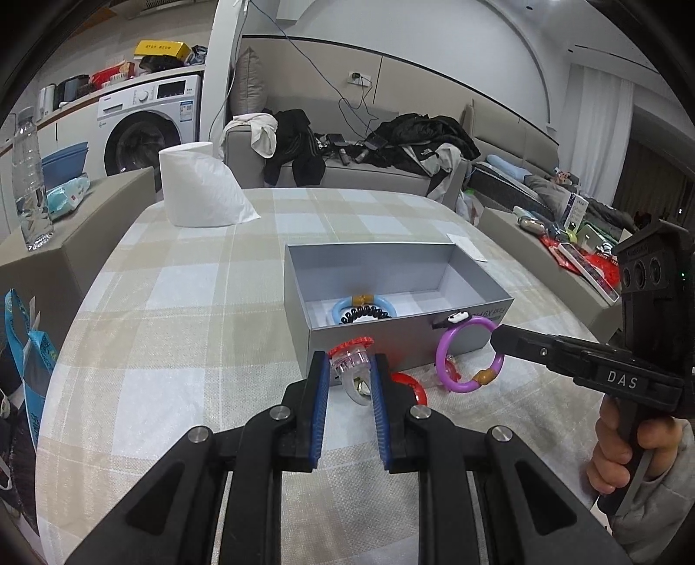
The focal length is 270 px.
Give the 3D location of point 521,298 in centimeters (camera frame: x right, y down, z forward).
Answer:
(25.7, 0.3, 33.3)

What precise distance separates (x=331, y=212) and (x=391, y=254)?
235 mm

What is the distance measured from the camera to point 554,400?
194mm

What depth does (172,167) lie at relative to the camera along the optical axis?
28.8 centimetres

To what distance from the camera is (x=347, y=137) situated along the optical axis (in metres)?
1.47

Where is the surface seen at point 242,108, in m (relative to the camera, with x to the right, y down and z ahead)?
(-0.556, -1.000, 1.082)

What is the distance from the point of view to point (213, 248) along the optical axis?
30.8 cm

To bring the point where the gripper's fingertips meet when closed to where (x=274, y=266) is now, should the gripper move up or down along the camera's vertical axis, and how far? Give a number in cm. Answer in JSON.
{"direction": "up", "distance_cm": 6.9}

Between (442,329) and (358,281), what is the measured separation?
0.328 feet

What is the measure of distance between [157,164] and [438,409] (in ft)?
4.99

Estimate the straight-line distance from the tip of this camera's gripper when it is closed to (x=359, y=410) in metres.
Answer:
0.07

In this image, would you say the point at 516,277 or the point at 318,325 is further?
the point at 516,277

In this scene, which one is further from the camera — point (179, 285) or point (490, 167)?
point (490, 167)

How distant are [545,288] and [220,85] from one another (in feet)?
4.91

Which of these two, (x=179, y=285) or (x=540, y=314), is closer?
(x=179, y=285)

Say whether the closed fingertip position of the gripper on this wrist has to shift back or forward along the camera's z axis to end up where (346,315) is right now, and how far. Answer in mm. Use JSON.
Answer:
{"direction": "forward", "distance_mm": 91}

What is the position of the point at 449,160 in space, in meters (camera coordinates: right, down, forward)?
(0.573, -0.761, 1.281)

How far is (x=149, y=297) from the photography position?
8.71 inches

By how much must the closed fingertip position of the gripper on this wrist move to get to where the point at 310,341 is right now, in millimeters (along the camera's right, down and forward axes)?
(-20, -10, 18)

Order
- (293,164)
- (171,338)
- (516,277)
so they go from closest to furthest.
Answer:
(171,338), (516,277), (293,164)

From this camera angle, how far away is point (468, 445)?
0.07 metres

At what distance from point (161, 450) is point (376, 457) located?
0.14 meters

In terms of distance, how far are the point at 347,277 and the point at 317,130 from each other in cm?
162.8

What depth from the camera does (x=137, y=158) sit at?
93.4 cm

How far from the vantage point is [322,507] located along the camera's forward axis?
119 millimetres

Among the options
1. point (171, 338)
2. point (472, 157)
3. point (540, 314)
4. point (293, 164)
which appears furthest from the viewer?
point (472, 157)

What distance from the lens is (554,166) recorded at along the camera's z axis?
2.33 meters
